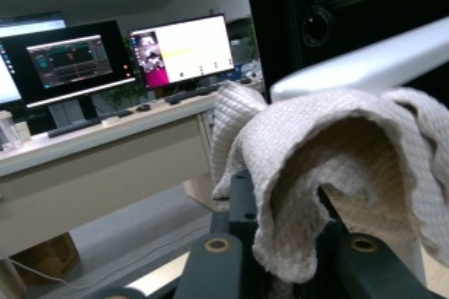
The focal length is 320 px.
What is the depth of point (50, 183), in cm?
142.1
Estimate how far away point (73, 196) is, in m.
1.492
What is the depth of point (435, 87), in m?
1.153
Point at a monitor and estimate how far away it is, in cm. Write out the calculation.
Location: (182, 48)
Opposite edges: (137, 63), (229, 46)
Size in pixels = sqrt((229 - 137)**2 + (63 - 46)**2) = 94 px
True size ~ 60.3 cm
Distance = focal length * true size / size in pixels = 320 * 60.3 / 94 = 205.3 cm
